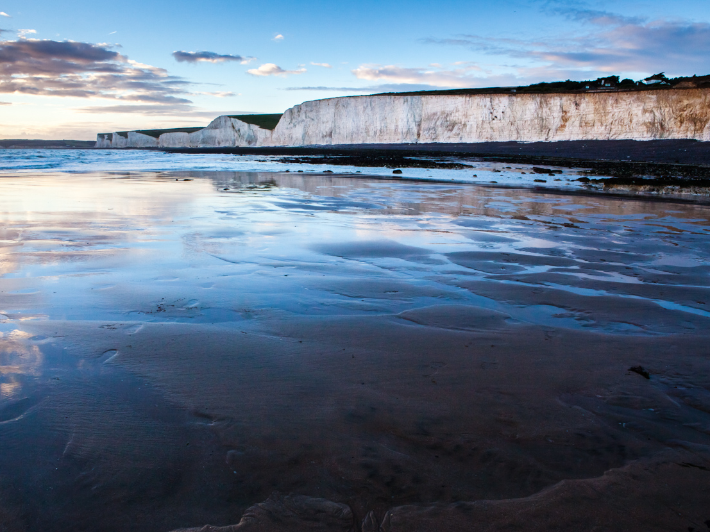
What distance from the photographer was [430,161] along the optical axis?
2998 centimetres

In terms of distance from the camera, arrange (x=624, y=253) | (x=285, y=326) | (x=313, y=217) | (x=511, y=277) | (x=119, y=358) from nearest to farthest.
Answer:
(x=119, y=358)
(x=285, y=326)
(x=511, y=277)
(x=624, y=253)
(x=313, y=217)

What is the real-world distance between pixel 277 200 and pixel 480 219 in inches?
181

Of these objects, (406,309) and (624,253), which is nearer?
(406,309)

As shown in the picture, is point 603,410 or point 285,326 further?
point 285,326

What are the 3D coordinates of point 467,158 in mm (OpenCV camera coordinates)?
(8041, -7683, 34080)

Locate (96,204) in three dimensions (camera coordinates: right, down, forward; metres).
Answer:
(-5.09, -1.22, 9.13)

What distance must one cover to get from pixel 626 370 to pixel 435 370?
41.7 inches

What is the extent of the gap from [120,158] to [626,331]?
35.9m

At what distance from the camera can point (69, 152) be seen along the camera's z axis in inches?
1715

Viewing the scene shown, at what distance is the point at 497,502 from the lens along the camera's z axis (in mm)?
1700

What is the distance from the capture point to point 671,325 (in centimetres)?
338

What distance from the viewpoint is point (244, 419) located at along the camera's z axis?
83.0 inches

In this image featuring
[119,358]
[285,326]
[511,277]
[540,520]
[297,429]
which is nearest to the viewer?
[540,520]

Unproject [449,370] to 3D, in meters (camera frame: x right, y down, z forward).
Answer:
(0.52, 0.58, 2.64)

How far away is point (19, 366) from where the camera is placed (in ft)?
8.08

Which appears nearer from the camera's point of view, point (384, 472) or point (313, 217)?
point (384, 472)

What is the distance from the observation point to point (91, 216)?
24.6 ft

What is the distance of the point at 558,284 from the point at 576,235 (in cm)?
298

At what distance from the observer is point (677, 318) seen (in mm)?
3517

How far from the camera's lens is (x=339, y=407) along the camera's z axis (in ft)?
7.38

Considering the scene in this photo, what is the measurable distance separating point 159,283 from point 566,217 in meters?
7.37

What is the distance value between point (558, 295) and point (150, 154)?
49.2 m
